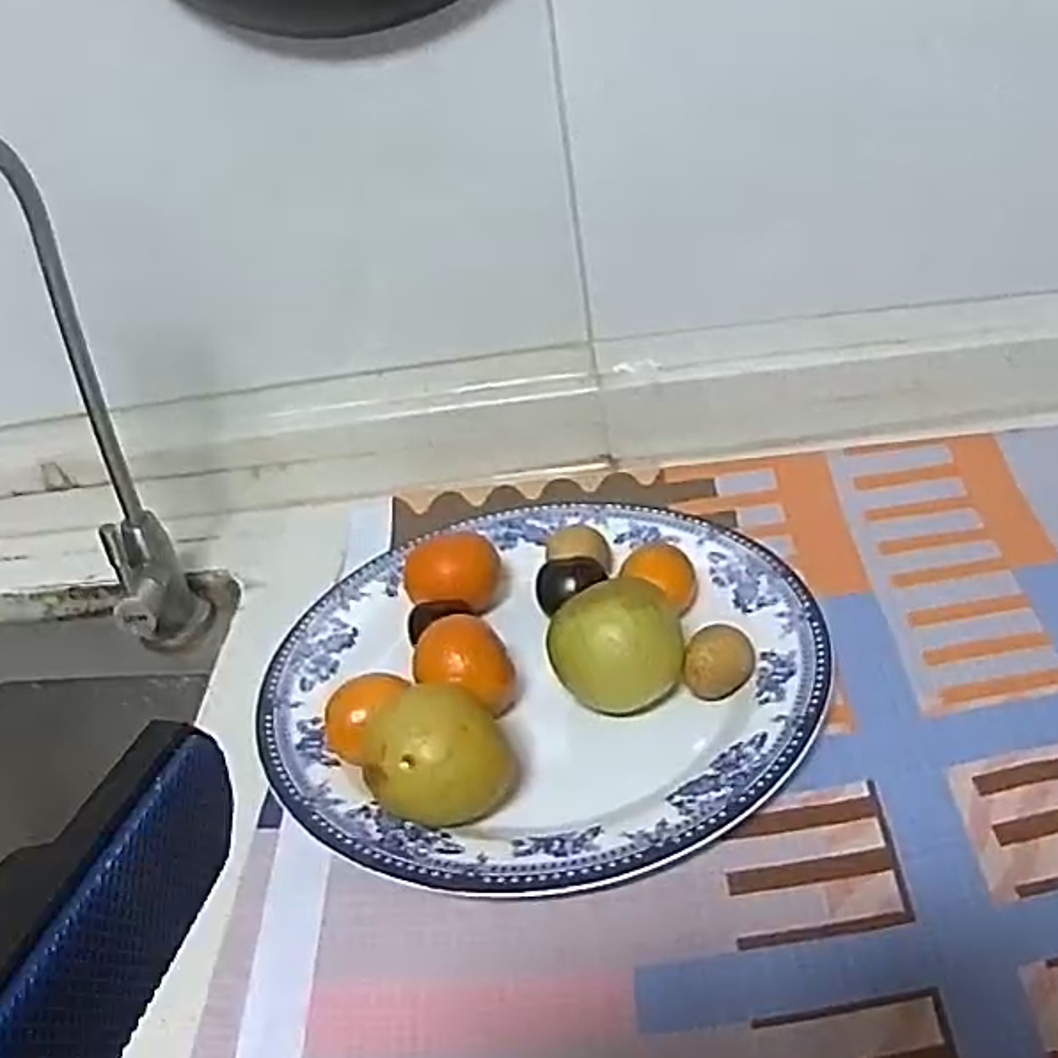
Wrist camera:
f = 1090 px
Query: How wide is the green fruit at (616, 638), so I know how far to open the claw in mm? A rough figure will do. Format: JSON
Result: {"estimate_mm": 47}
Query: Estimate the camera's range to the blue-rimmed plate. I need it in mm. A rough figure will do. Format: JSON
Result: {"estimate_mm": 358}
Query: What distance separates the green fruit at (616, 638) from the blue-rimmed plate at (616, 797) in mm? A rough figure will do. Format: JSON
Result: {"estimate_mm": 56}
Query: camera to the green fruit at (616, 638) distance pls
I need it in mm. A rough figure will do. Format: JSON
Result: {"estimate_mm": 377}
